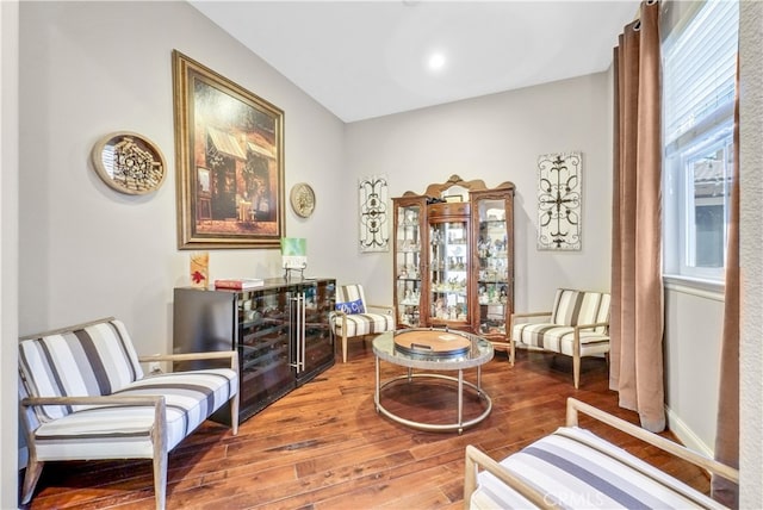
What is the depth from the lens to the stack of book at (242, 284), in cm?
244.3
